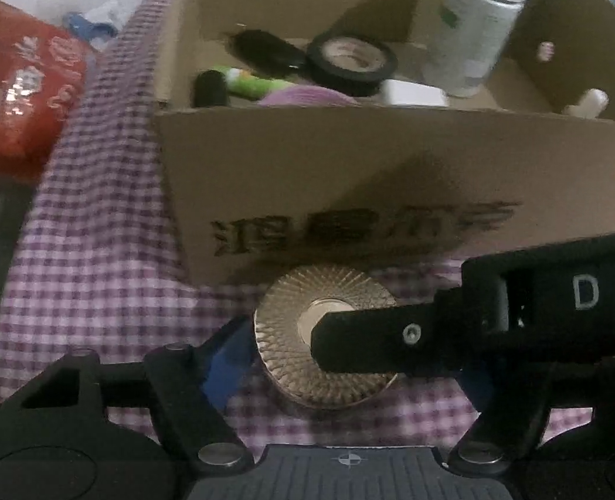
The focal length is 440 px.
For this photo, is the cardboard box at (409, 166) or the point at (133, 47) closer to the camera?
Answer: The cardboard box at (409, 166), I think.
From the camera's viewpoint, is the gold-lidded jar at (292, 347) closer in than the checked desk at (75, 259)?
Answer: yes
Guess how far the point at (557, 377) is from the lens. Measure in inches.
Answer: 3 inches from the camera.
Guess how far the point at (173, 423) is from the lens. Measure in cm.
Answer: 7 centimetres, roughly.
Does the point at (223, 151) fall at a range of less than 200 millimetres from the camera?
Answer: yes
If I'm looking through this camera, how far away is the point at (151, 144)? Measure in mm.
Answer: Looks like 237 millimetres.
